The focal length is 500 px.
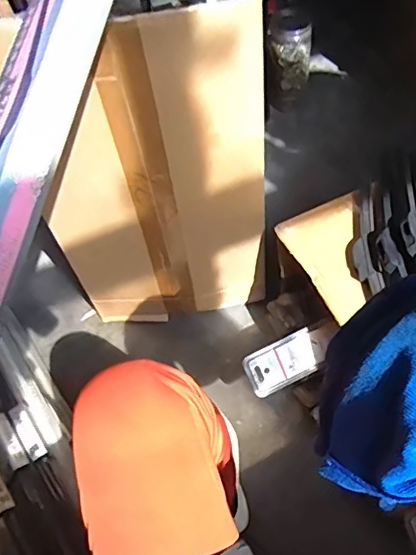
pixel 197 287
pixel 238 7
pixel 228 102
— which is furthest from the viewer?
pixel 197 287

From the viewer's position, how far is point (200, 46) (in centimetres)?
61.6

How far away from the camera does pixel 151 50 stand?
60.4 cm

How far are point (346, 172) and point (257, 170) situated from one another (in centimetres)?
57.4

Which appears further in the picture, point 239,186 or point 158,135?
point 239,186

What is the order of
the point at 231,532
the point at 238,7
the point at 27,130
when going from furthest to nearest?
the point at 238,7 > the point at 231,532 > the point at 27,130

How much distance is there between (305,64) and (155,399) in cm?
110.4

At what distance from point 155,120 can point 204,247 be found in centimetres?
25.4

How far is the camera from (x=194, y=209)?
80.7 cm

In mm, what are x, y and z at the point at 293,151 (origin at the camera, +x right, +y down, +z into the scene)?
(219, -303, 1297)

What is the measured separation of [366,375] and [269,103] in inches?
45.96

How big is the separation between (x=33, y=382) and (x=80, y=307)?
0.638ft

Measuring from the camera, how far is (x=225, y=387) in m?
0.916

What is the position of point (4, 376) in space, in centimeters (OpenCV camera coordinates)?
(-33.2, 17.0, 87.1)

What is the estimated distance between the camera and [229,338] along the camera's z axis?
0.989 metres

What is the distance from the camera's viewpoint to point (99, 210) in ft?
2.574

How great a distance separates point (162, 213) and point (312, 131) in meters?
0.703

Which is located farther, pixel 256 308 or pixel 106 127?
pixel 256 308

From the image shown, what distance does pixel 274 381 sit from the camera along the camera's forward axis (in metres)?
0.787

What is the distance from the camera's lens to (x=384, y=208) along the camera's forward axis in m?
0.787

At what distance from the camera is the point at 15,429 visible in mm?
795

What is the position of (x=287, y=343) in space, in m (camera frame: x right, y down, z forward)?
(0.132, 0.109, 0.807)
